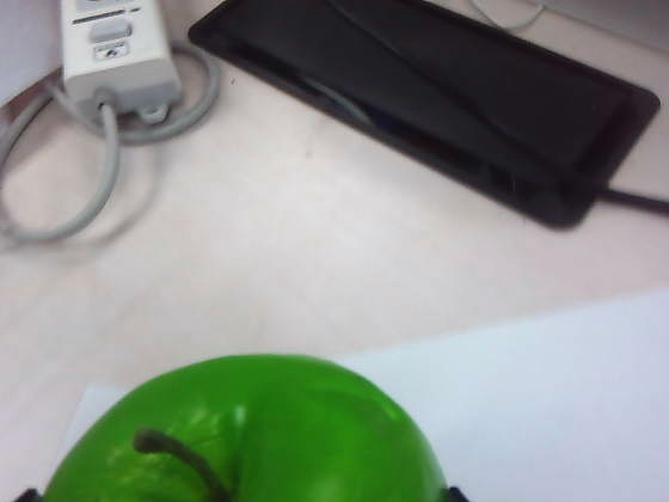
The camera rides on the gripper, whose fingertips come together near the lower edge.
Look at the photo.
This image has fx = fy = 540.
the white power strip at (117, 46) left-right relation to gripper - left
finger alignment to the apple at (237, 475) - left by 0.1 centimeters, then up by 0.7 centimeters
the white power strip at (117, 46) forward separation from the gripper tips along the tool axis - 24.5 centimeters
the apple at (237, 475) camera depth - 9.2 centimeters
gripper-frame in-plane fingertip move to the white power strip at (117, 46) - left by 8.8 centimeters, then up by 3.9 centimeters
